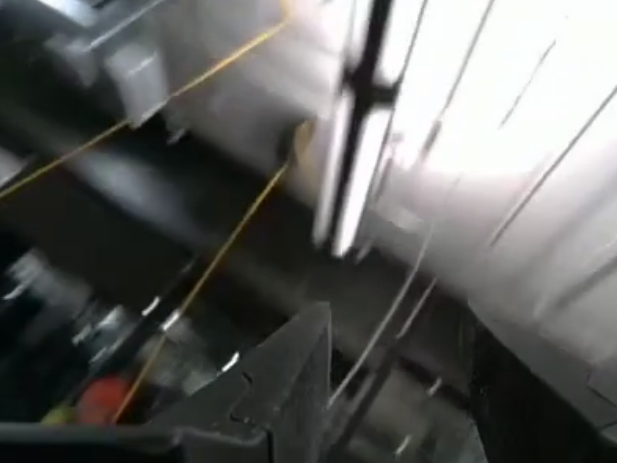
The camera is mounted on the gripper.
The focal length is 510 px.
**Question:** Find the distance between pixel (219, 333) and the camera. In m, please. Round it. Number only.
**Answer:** 2.9

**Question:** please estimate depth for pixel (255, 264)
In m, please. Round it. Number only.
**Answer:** 2.8

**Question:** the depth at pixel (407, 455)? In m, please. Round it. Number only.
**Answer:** 2.7

